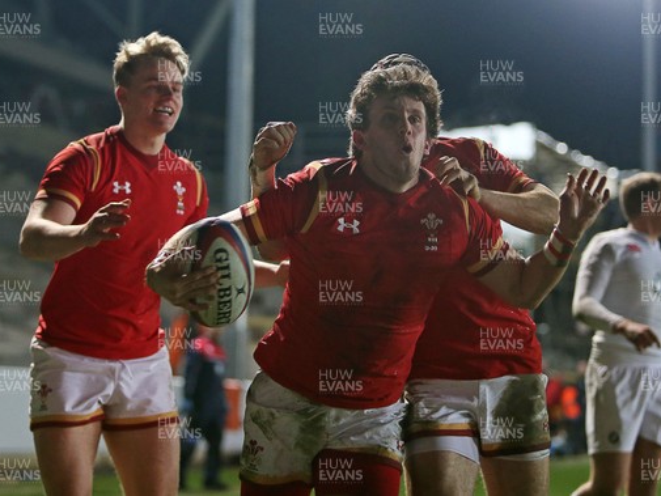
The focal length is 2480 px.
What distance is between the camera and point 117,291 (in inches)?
389

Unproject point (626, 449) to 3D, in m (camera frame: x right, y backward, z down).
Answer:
(1.59, -13.32, 1.08)

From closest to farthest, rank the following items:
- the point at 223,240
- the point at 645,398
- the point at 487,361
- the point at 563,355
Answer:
the point at 223,240
the point at 487,361
the point at 645,398
the point at 563,355

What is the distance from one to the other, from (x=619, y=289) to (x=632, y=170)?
47.7 m

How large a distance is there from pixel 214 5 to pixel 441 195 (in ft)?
144

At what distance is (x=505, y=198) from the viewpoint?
31.3 ft

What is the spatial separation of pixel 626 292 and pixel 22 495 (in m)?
7.67

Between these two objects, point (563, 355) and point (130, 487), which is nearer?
point (130, 487)

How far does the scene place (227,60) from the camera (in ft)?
167

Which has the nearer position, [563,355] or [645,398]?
[645,398]

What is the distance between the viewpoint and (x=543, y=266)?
9033mm

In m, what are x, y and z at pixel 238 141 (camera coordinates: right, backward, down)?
(-0.99, -26.87, -1.15)

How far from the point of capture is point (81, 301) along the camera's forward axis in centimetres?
983

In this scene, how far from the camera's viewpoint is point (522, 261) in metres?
9.38

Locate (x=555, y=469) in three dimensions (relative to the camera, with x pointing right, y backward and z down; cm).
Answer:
(290, -3193, 285)

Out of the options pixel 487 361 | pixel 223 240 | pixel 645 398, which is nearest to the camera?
pixel 223 240

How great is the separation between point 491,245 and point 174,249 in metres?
1.81

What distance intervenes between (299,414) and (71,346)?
5.01 feet

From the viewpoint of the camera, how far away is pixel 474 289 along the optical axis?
9.68 meters

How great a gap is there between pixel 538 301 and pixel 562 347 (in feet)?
178

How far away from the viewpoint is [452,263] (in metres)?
9.21

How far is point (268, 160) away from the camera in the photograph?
884cm
